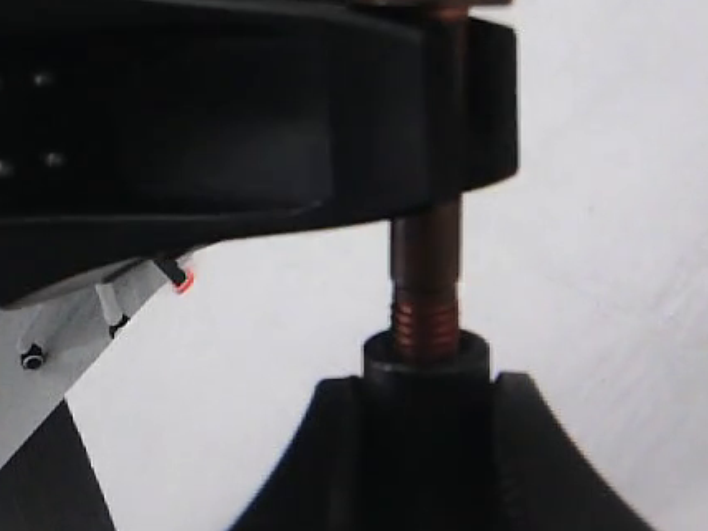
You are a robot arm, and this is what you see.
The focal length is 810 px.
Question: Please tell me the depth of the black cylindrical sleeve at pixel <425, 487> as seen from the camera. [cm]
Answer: Approximately 10.6 cm

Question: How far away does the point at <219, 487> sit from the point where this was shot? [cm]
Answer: Approximately 54.3 cm

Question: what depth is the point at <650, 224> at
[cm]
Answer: Approximately 43.3 cm

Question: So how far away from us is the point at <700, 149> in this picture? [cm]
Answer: Approximately 43.6 cm

